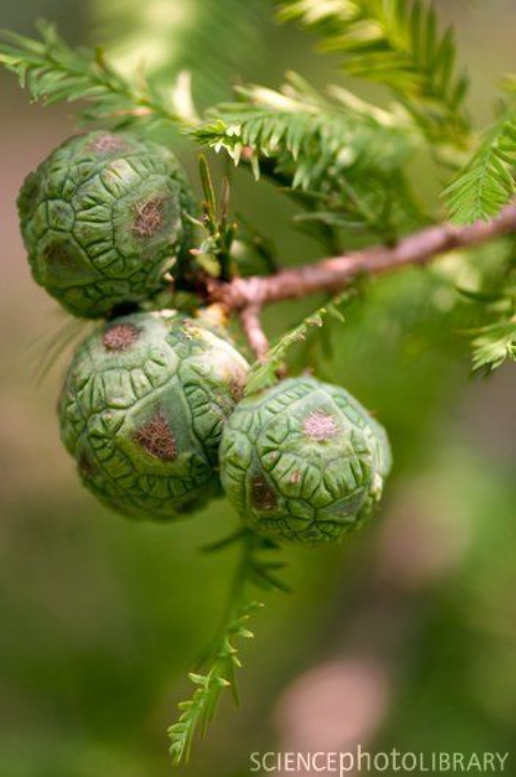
**The conifer sprig at pixel (225, 641) to the cluster of cone at pixel (178, 362), how far?**
35 mm

**Depth reading at the cluster of cone at pixel (178, 362)?**
174 mm

**What's the as-the-crow-flies distance from the green leaf at pixel (321, 153) to the seed cone at pixel (150, 412)?**
46 mm

**whether the seed cone at pixel (150, 412) is farther from the viewer than the spot at pixel (393, 245)**
no

**Is the green leaf at pixel (321, 153) at less than 100 mm from the camera?**
no

**Could you tell me how far apart the spot at pixel (277, 453) and the spot at pixel (166, 276) really are?**
31 mm

